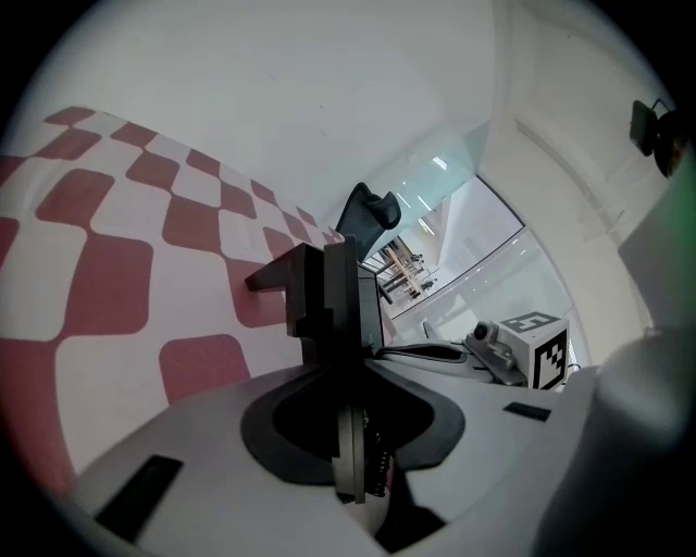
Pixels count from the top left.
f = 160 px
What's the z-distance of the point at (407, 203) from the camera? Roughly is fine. 1.6 m
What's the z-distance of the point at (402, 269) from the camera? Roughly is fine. 2.7 m
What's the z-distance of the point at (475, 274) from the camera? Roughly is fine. 1.6 m
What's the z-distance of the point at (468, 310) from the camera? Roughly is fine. 1.7 m
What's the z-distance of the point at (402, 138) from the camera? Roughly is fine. 0.9 m
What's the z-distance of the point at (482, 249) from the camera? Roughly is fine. 2.4 m
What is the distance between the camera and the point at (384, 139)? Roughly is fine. 0.9 m
